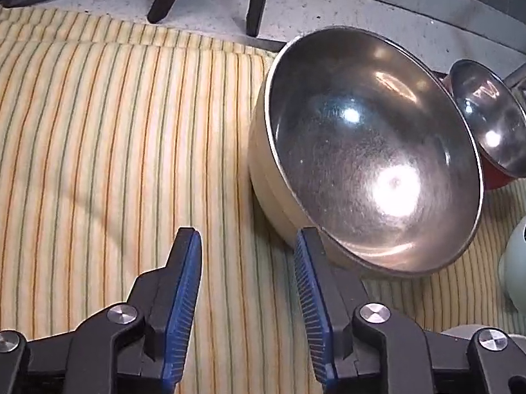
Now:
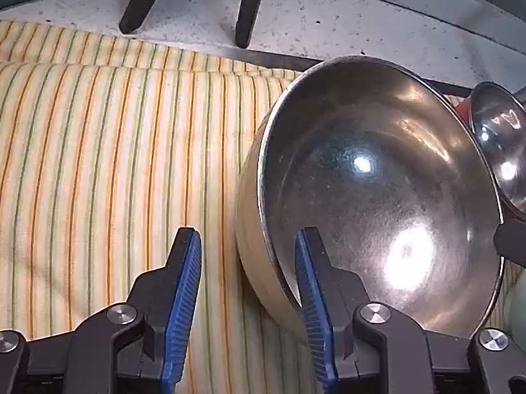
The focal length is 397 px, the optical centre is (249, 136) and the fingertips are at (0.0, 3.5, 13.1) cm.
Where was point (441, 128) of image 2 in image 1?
[421, 88]
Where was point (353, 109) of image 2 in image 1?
[341, 70]
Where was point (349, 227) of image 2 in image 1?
[343, 168]
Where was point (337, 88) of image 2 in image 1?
[325, 52]
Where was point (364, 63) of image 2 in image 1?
[349, 31]
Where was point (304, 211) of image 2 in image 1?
[305, 152]
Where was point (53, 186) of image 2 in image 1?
[96, 134]
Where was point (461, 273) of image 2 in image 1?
[446, 212]
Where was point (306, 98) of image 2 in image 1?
[299, 61]
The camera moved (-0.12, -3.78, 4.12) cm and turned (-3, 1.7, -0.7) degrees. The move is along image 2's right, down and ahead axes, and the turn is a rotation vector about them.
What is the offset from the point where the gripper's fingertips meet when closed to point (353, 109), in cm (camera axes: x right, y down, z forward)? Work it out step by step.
Same point in image 1: (341, 70)
Lens distortion: small
Corrected for the turn = (341, 70) rotated by (3, -1.7, 0.7) degrees = (330, 50)
Shift in y = 50 - 109 = -59 px
Pixels from centre = 50 - 136 = -86 px
Depth = (focal length * move down - pixels from centre * move ahead) / shift = (397 * (-3.78) - (-86) * 4.12) / (-59) = (-1500.66 - (-354.32)) / (-59) = -1146.34 / (-59) = 19.4 cm
Right of the camera = (x - centre x) * depth / focal length = (353 - 249) * 19.4 / 397 = 5.1 cm
Down from the camera = (y - centre y) * depth / focal length = (109 - 136) * 19.4 / 397 = -1.3 cm
From the fingertips = (right, down, depth) - fingertips = (5.1, -1.3, 19.4) - (0.0, 3.5, 13.1) = (5.1, -4.8, 6.3) cm
Would closing now pinch that exact spot? no
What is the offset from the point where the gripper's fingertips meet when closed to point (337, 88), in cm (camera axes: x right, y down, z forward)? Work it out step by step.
Same point in image 1: (325, 52)
Lens distortion: small
Corrected for the turn = (325, 52) rotated by (3, -1.7, 0.7) degrees = (315, 31)
Shift in y = 31 - 88 = -57 px
Pixels from centre = 31 - 136 = -105 px
Depth = (focal length * move down - pixels from centre * move ahead) / shift = (397 * (-3.78) - (-105) * 4.12) / (-57) = (-1500.66 - (-432.6)) / (-57) = -1068.06 / (-57) = 18.7 cm
Right of the camera ≈ 4.3 cm
Down from the camera ≈ -2.4 cm
From the fingertips = (right, down, depth) - fingertips = (4.3, -2.4, 18.7) - (0.0, 3.5, 13.1) = (4.3, -5.9, 5.6) cm
Would closing now pinch that exact spot? no
